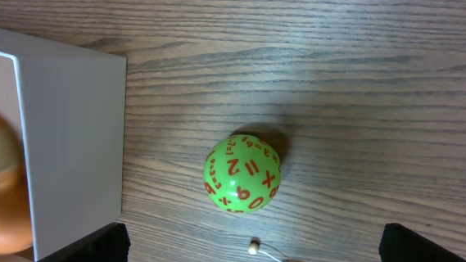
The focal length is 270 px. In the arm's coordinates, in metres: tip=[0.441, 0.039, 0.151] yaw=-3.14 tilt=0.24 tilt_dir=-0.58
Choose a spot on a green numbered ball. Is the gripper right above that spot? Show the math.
Green numbered ball: pixel (242, 160)
Going straight down, the gripper lands at: (286, 130)
Offset right in the image ≈ -0.027 m
Offset up in the image ≈ -0.010 m
Image right, in the arm's axes = (cos(yaw), sin(yaw)) = (cos(-3.14), sin(-3.14)) = (-1.000, -0.002)
Image up, in the arm's axes = (-sin(yaw), cos(yaw)) = (0.002, -1.000)
Move = offset right * image right + offset up * image up = -0.027 * (-1.000, -0.002) + (-0.010) * (0.002, -1.000) = (0.027, 0.010) m
Goal = tip + move = (0.441, 0.039) + (0.027, 0.010) = (0.468, 0.049) m
Length of the move = sqrt(0.027^2 + 0.010^2) = 0.029 m
Lined up (within 0.02 m)? 0.029 >= 0.02, so no
